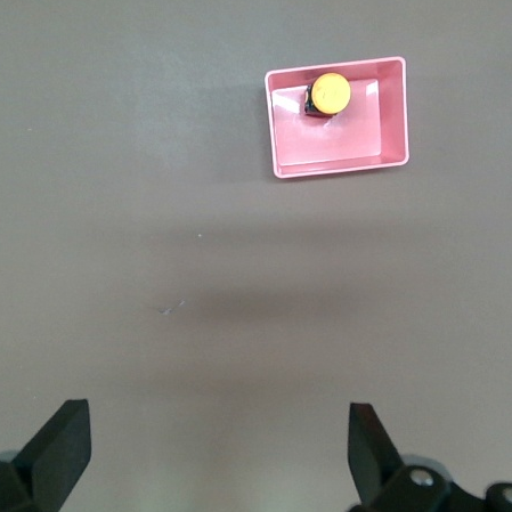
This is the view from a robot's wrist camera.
For a narrow frame that holds only half the photo, right or left, which half should go in so the pink tray near (x=365, y=138) is included? Right
If you faced the camera, which of your ears, right or left, would be farther from the pink tray near (x=365, y=138)? Right
